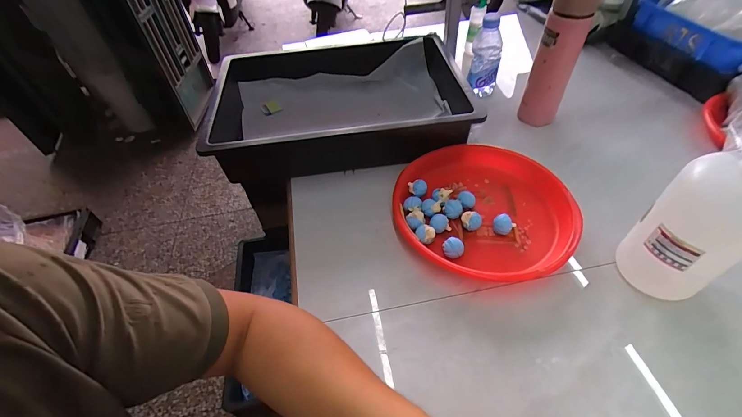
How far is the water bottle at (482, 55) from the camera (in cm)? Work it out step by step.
Edges: (493, 12), (479, 97)
Real size: about 17.1 cm
Size in the image = sqrt((493 - 479)^2 + (97 - 12)^2) = 86 px
Focal length: about 350 px
Distance from the camera = focal length * real size / size in the image = 350 * 17.1 / 86 = 69.6 cm
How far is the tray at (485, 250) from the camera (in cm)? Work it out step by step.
Edges: (392, 212), (582, 213)
Real size: about 28.4 cm
Size in the image = sqrt((582 - 392)^2 + (213 - 212)^2) = 190 px
Distance from the camera = focal length * real size / size in the image = 350 * 28.4 / 190 = 52.3 cm
